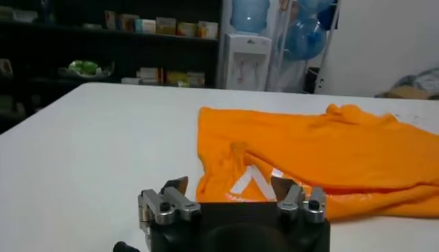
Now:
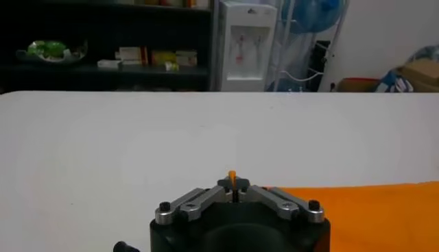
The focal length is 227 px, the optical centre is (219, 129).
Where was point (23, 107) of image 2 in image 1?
[97, 90]
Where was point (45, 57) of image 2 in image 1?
[81, 73]
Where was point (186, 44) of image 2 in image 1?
[196, 67]
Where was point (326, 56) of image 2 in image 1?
[316, 80]
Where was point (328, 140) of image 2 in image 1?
[279, 113]
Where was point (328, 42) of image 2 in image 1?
[318, 69]
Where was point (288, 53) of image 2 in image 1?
[284, 77]
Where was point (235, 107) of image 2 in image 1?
[225, 97]
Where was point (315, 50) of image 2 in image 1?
[308, 75]
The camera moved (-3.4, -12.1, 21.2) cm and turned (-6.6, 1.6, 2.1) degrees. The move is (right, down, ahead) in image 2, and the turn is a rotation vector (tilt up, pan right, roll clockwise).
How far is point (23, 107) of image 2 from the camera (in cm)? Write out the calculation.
In image 1: (97, 90)
Lens distortion: small
Without the rotation = (97, 90) rotated by (6.6, -1.6, -2.1) degrees = (83, 66)
Disparity in x = 83 − 23 = 60 px
Pixels from centre = 83 − 219 = -136 px
Depth = (focal length × move right − pixels from centre × move ahead) ÷ disparity = (227 × (-3.4) − (-136) × 21.2) ÷ 60 = (-771.8 − (-2883.2)) ÷ 60 = 2111.4 ÷ 60 = 35.2 cm
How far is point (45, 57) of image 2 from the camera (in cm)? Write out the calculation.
In image 1: (81, 73)
Lens distortion: small
Without the rotation = (81, 73) rotated by (6.6, -1.6, -2.1) degrees = (64, 49)
Disparity in x = 64 − 45 = 19 px
Pixels from centre = 64 − 219 = -155 px
Depth = (focal length × move right − pixels from centre × move ahead) ÷ disparity = (227 × (-3.4) − (-155) × 21.2) ÷ 19 = (-771.8 − (-3286)) ÷ 19 = 2514.2 ÷ 19 = 132.3 cm
